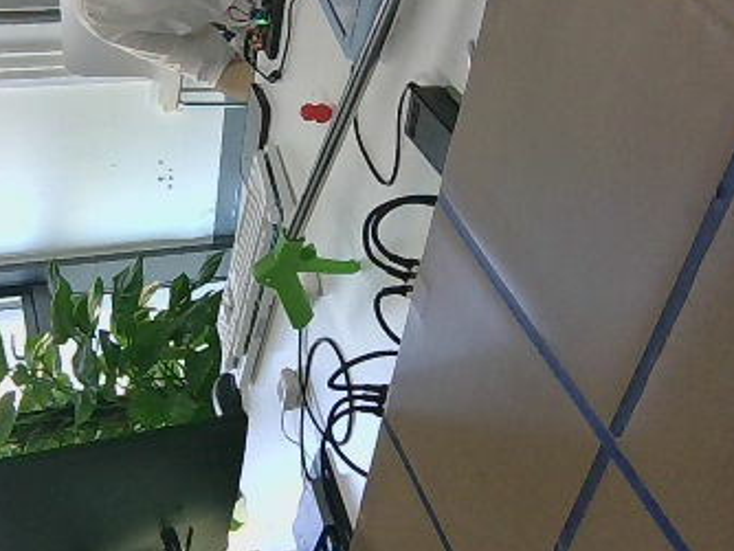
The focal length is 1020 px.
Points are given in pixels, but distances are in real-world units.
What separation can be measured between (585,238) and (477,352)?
0.534 ft

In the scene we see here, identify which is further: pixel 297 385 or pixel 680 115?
pixel 297 385

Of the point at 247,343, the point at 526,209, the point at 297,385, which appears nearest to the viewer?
the point at 526,209

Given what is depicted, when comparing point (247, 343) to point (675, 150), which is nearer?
point (675, 150)

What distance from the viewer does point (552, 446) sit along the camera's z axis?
25.75 inches

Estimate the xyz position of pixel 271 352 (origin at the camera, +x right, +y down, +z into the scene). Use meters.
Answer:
(-0.139, 0.111, 1.480)

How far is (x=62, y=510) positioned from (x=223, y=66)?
933 millimetres

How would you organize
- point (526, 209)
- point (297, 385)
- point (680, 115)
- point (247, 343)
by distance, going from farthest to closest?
point (247, 343) > point (297, 385) > point (526, 209) > point (680, 115)

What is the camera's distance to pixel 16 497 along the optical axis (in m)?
1.038

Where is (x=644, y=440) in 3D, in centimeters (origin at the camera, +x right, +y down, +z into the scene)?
(14.6, 8.7, 56.5)

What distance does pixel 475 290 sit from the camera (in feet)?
2.367

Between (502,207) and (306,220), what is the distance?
392 mm

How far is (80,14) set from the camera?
1685mm

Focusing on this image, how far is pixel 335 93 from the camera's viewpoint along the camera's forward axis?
1134 mm

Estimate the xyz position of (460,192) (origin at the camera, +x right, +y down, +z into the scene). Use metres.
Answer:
(0.065, -0.059, 0.724)

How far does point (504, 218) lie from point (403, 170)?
12.90 inches

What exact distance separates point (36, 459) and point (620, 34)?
731 millimetres

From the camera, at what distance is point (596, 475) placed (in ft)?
2.007

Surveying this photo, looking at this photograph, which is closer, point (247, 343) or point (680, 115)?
point (680, 115)

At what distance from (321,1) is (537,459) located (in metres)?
0.582

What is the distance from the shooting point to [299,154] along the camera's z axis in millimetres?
1270

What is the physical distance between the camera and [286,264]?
1078 mm

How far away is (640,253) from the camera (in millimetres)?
548
